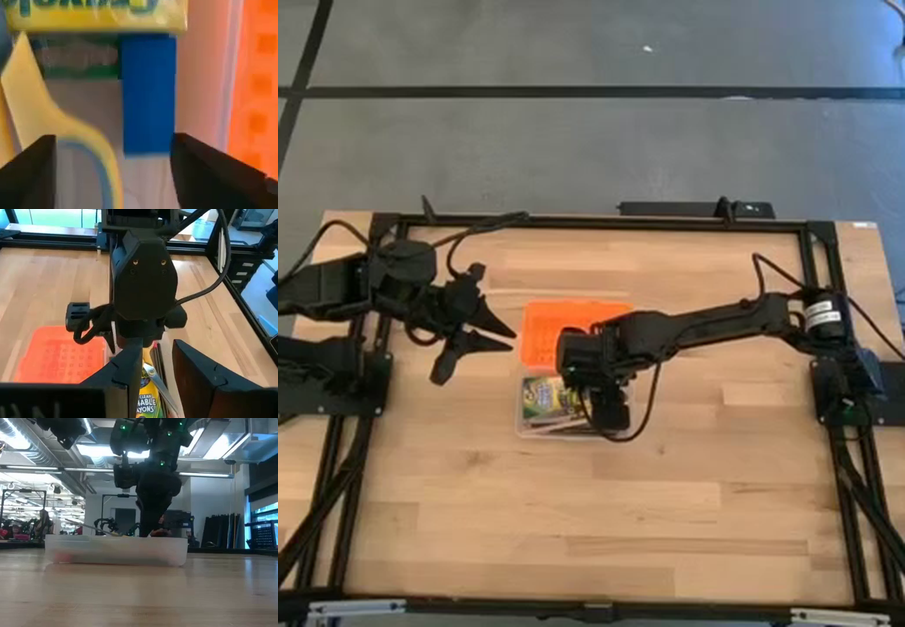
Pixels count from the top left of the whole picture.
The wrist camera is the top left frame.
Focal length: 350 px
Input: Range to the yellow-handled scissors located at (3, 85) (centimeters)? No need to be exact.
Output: 10cm
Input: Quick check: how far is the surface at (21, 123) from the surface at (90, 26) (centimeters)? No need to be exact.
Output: 4cm
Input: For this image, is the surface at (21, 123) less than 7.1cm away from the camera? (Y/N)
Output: N
